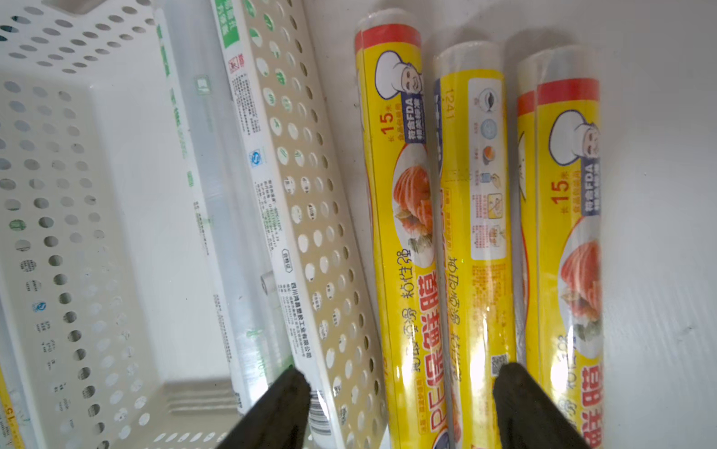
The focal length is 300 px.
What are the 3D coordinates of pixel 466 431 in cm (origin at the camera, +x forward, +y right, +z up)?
(18.2, 6.6, -11.7)

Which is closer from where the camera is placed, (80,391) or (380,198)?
(380,198)

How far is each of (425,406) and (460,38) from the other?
0.22 m

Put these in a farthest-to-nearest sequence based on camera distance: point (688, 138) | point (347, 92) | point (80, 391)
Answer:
1. point (80, 391)
2. point (347, 92)
3. point (688, 138)

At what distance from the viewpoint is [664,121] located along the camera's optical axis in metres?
0.15

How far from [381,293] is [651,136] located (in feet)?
0.58

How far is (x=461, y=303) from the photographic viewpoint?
0.17 metres

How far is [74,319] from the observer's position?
290 millimetres

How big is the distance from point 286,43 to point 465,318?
18.7 centimetres

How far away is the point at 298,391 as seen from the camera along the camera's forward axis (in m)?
0.10

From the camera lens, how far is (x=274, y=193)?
16.3 cm

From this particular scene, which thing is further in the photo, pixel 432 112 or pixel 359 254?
pixel 359 254

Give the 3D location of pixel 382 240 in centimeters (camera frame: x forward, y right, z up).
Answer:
(18.9, 1.6, -0.9)

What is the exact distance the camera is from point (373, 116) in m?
0.18

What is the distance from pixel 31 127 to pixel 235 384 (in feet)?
0.86

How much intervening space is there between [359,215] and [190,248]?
0.17 m

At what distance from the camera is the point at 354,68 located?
215 millimetres

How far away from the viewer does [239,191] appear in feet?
0.70

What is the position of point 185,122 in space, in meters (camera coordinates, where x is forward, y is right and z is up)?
(0.221, -0.117, 0.066)

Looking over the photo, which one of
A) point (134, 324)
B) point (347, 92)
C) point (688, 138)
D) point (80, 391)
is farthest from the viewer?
point (134, 324)

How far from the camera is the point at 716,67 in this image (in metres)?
0.14

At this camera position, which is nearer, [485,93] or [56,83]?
[485,93]

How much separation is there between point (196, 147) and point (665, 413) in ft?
1.09
